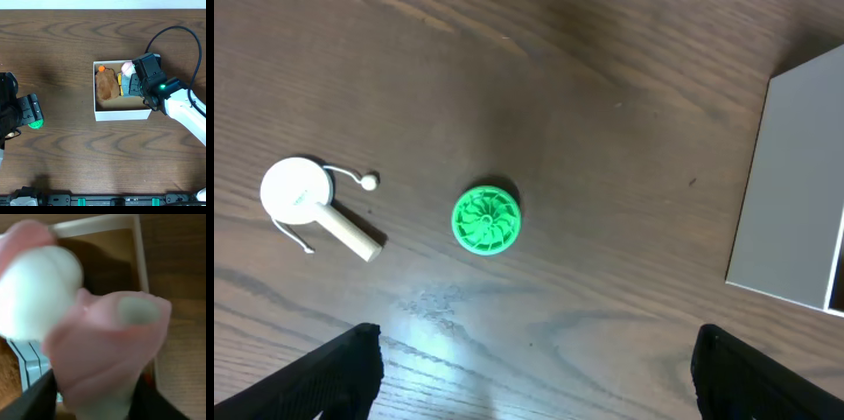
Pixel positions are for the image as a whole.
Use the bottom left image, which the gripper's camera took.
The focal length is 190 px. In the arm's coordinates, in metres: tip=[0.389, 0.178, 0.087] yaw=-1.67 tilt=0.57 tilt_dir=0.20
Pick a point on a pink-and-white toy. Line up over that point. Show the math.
Pink-and-white toy: at (48, 305)
Where the gripper would land: (91, 384)
Gap right in the image ≈ -0.019 m
Gap up in the image ≈ 0.038 m
Image right, in the arm's axes = (cos(yaw), sin(yaw)) = (cos(-1.67), sin(-1.67)) = (-0.099, -0.995)
Image up, in the arm's axes = (-sin(yaw), cos(yaw)) = (0.995, -0.099)
Move = gap right × image right + gap up × image up = -0.019 × (-0.099, -0.995) + 0.038 × (0.995, -0.099) = (0.040, 0.015) m
Goal = tip + move = (0.389, 0.178) + (0.040, 0.015) = (0.429, 0.193) m
Distance to move = √(0.040² + 0.015²) = 0.043 m
Lined up before moving (within 0.02 m)? 0.043 ≥ 0.02, so no
